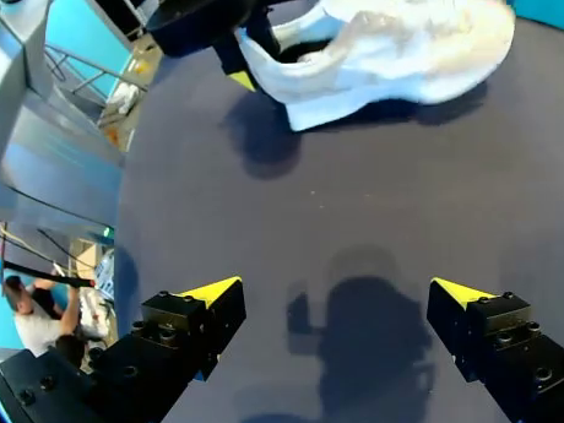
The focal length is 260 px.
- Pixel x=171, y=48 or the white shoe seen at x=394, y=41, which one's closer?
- Pixel x=171, y=48.
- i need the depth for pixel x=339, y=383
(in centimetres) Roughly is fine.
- 21 centimetres.
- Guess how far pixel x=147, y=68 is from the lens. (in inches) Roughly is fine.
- 70 inches.
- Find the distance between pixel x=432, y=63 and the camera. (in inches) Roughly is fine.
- 7 inches.
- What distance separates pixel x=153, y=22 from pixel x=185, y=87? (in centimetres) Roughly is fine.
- 26 centimetres.
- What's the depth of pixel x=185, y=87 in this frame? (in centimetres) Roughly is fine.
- 37 centimetres.
